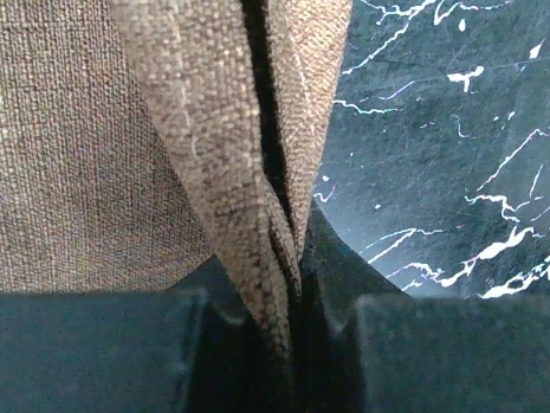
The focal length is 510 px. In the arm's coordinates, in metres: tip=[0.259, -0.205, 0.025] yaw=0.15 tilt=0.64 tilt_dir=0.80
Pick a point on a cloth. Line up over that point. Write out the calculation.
Cloth: at (36, 165)
Spot straight below the gripper: (289, 198)
Offset right in the image ≈ -0.062 m
Offset up in the image ≈ 0.031 m
Image right, in the arm's axes = (cos(yaw), sin(yaw)) = (cos(0.15), sin(0.15)) = (0.989, 0.149)
Image up, in the arm's axes = (-sin(yaw), cos(yaw)) = (-0.149, 0.989)
Move = offset right · image right + offset up · image up = -0.062 · (0.989, 0.149) + 0.031 · (-0.149, 0.989) = (-0.066, 0.021) m
New position = tip + move = (0.259, -0.205) + (-0.066, 0.021) = (0.193, -0.184) m
Distance to move = √((-0.066)² + 0.021²) = 0.069 m
Lined up to begin with (within 0.02 m)? 0.069 ≥ 0.02, so no
